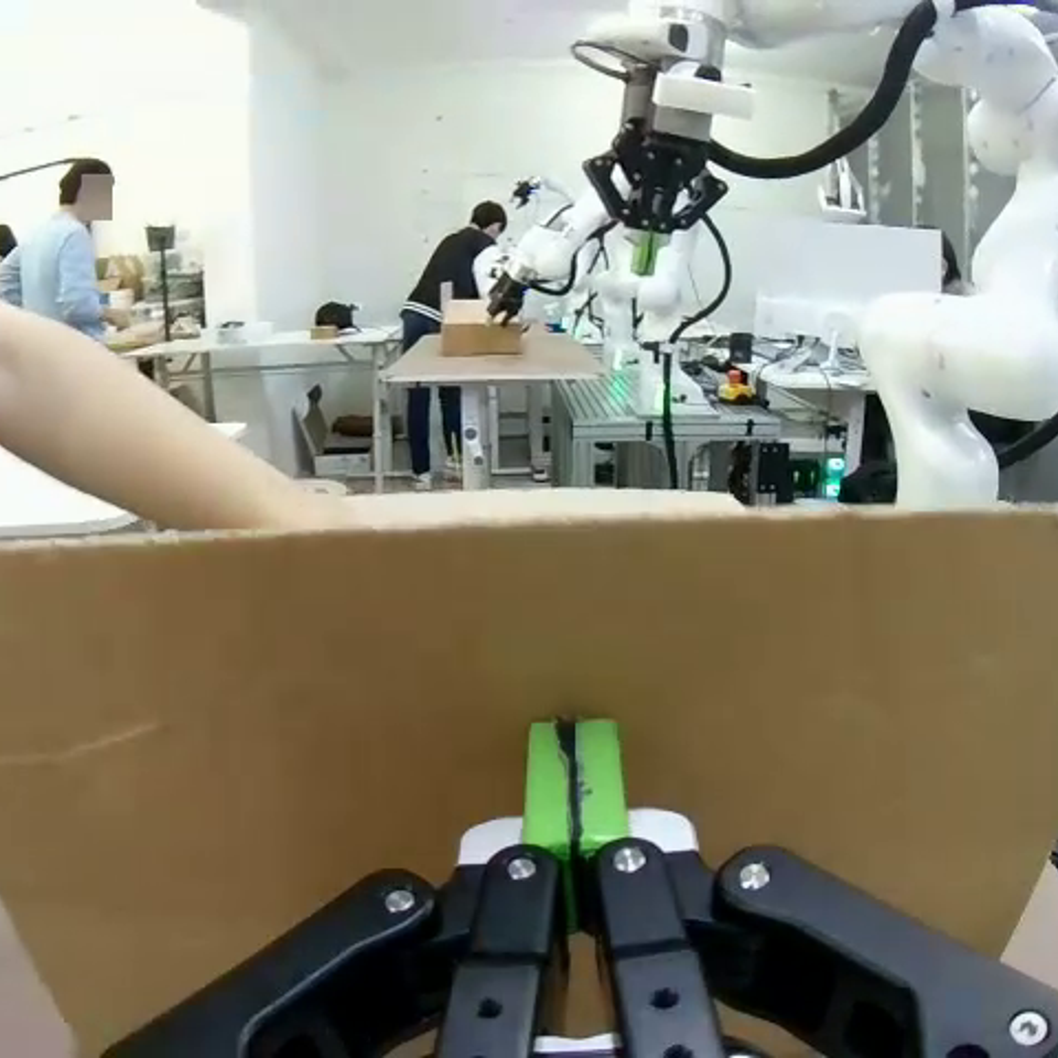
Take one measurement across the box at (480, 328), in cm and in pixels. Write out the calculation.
Actual span ≈ 24.0 cm
Endpoints: (444, 328), (521, 328)
Apparent span = 521 - 444 = 77 px
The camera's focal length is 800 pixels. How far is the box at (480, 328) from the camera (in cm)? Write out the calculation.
Distance from the camera = focal length · actual span / apparent span = 800 · 24.0 / 77 = 249.4 cm
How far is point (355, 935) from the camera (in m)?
0.093
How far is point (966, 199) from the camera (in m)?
3.473
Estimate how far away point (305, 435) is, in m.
4.347
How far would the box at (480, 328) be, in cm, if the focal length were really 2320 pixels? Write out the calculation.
Distance from the camera = focal length · actual span / apparent span = 2320 · 24.0 / 77 = 723.1 cm
